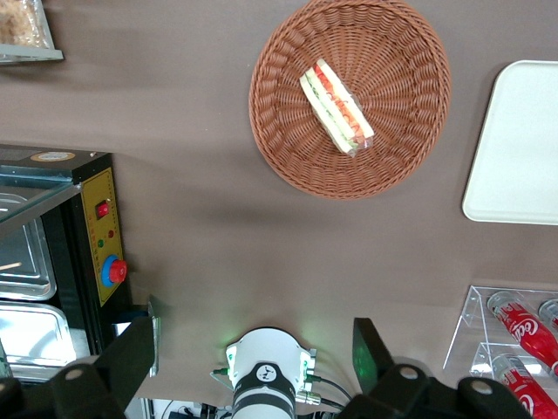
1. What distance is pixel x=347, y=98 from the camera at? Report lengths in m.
0.465 metres
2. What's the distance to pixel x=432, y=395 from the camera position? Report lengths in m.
0.099 metres
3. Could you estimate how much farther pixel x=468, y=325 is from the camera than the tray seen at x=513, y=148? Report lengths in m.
0.149 metres
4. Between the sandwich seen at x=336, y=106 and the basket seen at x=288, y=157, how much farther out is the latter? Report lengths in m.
0.095 metres
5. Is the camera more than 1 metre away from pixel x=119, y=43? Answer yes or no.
no
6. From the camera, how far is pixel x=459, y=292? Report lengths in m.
0.683 metres
